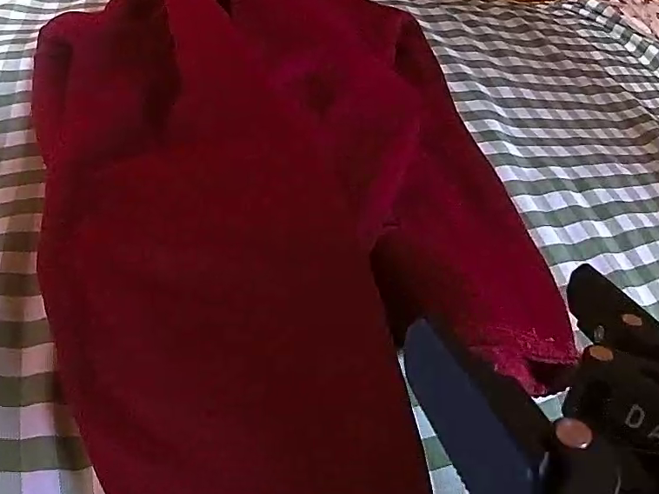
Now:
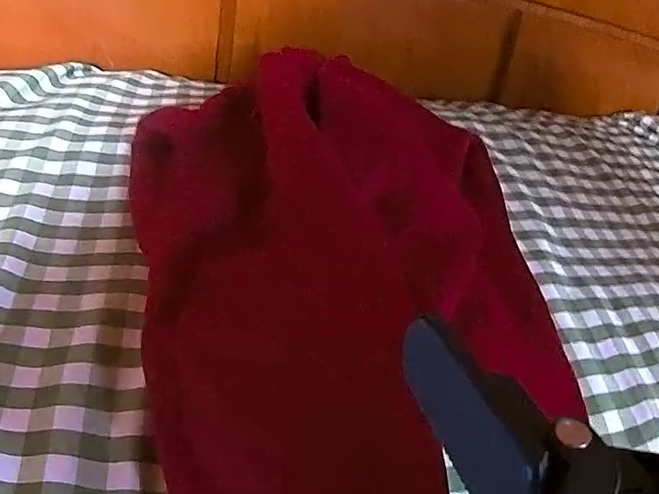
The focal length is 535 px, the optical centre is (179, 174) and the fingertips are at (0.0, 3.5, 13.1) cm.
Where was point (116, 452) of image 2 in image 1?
[27, 394]
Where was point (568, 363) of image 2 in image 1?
[535, 249]
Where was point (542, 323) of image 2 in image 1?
[501, 207]
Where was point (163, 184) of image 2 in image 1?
[66, 94]
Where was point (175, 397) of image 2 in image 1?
[86, 324]
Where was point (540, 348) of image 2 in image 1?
[500, 234]
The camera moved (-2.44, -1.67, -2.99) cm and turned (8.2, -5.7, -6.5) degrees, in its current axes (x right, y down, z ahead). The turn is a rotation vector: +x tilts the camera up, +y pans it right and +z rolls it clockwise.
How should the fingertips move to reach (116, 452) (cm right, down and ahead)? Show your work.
Match in image 1: (27, 394)
Lens distortion: too large to triangulate
Depth ≈ 21.9 cm
Right of the camera ≈ -2.9 cm
Down from the camera ≈ 12.7 cm
Offset = (right, down, depth) - fingertips = (-2.9, 12.7, 21.9) - (0.0, 3.5, 13.1) = (-2.9, 9.2, 8.8) cm
Between the fingers? no
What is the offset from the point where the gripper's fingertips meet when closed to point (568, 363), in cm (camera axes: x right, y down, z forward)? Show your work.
Match in image 1: (535, 249)
Lens distortion: too large to triangulate
Depth ≈ 22.3 cm
Right of the camera ≈ 21.3 cm
Down from the camera ≈ 10.4 cm
Offset = (right, down, depth) - fingertips = (21.3, 10.4, 22.3) - (0.0, 3.5, 13.1) = (21.3, 6.9, 9.2) cm
Between the fingers? no
